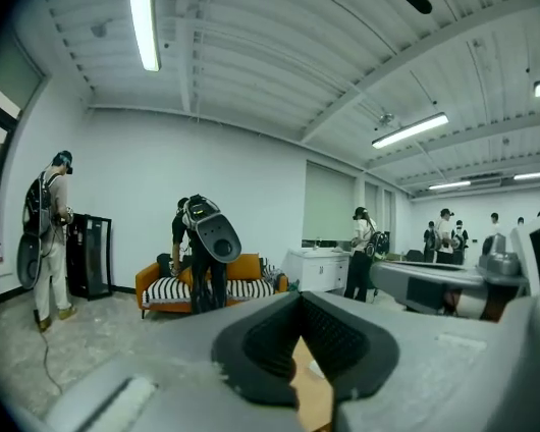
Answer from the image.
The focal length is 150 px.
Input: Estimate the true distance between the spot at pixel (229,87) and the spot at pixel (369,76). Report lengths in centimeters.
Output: 168.3 centimeters
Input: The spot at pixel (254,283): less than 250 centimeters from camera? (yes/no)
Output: yes
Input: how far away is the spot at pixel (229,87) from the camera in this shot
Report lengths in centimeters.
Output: 165.2 centimeters
